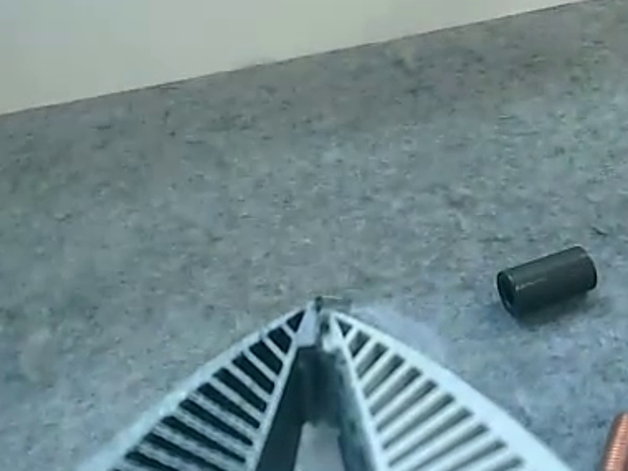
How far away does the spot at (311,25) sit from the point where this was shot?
Maybe 464 millimeters.
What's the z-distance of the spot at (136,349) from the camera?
Roughly 301 millimeters from the viewpoint.
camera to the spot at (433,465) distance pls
Approximately 94 millimeters.
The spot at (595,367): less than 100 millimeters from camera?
No
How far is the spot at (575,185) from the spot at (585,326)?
About 87 millimeters apart.
